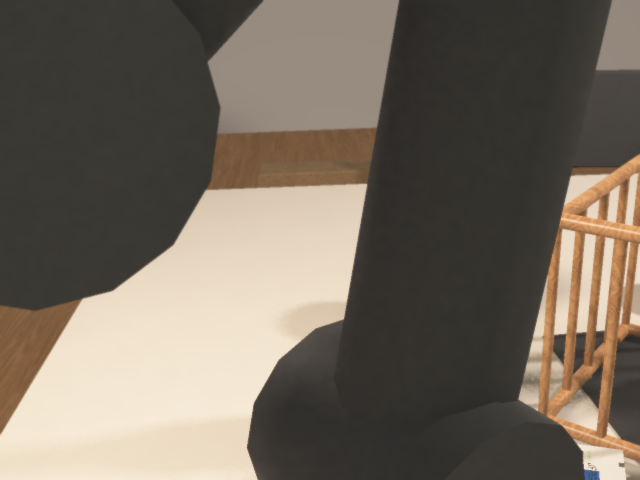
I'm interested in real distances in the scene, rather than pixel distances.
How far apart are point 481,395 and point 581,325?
22.13 inches

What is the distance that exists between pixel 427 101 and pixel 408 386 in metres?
0.091

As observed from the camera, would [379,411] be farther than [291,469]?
No

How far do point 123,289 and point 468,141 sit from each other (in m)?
0.720

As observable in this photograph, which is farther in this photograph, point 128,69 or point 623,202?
point 623,202

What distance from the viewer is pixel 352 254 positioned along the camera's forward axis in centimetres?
97.4

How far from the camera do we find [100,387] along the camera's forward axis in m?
0.705

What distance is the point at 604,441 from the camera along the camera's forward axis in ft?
1.918

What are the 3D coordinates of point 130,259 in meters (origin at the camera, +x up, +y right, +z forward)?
(-0.005, -0.048, 0.201)

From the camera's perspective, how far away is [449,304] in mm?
249

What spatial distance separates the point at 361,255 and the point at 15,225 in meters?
0.122

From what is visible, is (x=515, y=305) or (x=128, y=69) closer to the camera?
(x=128, y=69)

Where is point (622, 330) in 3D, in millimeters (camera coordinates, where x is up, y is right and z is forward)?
(-84, 280, 739)

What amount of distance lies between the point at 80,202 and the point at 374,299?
108 millimetres

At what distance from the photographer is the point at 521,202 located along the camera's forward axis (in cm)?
24.3

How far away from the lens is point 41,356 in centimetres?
235.0

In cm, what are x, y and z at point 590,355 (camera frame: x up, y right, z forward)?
(-9.8, 23.0, 67.7)

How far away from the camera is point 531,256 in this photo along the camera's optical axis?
9.89 inches

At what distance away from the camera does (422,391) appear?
0.256 m

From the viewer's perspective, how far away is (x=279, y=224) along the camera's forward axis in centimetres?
108.3

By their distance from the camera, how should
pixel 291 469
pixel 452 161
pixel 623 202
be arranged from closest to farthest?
pixel 452 161
pixel 291 469
pixel 623 202

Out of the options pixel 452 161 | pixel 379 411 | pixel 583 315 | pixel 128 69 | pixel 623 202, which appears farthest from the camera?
pixel 583 315

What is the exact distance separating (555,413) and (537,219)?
0.418 metres
